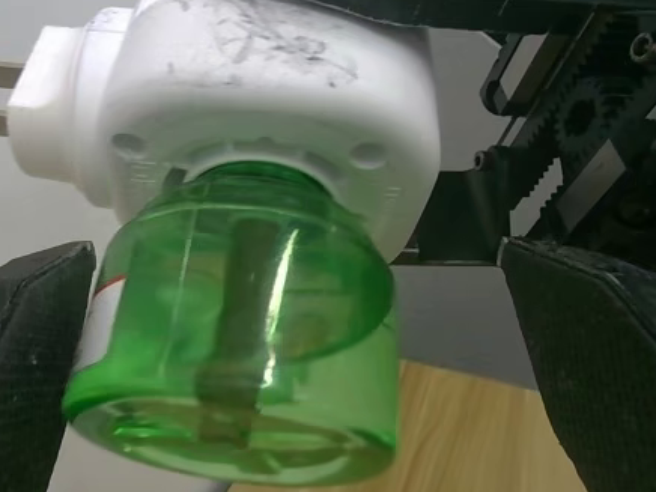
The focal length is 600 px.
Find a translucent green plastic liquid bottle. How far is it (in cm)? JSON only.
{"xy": [239, 363], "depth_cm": 6.5}
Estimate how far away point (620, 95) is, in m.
0.096
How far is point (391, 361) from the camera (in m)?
0.076
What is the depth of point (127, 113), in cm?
8.0
